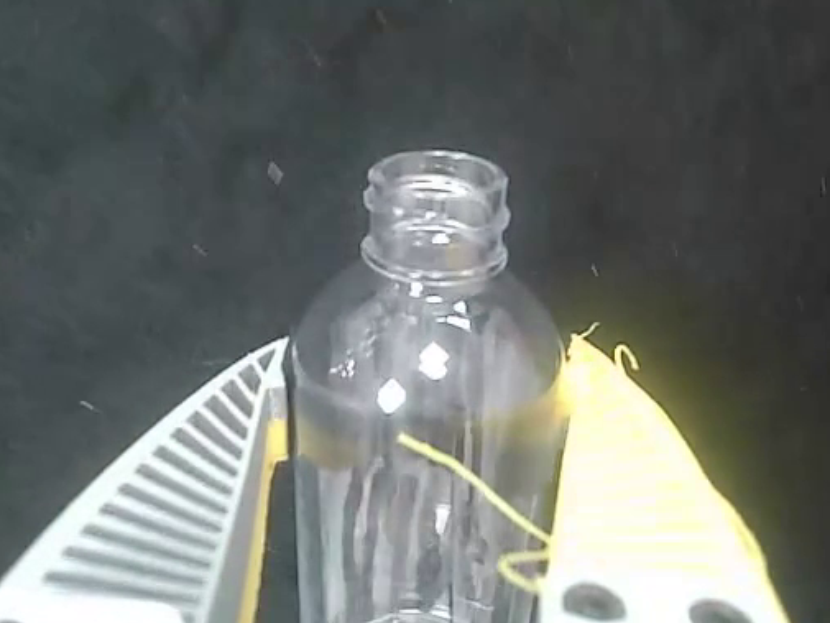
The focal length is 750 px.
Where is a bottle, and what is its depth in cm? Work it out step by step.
Pixel: (424, 344)
Edges: (293, 407), (562, 407)
Apparent size = 562 - 293 = 269 px
Real size ≈ 4.1 cm
Distance from the camera = focal length × real size / apparent size = 750 × 4.1 / 269 = 11.4 cm
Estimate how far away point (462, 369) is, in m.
0.109
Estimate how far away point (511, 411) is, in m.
0.109
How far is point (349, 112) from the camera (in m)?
0.171
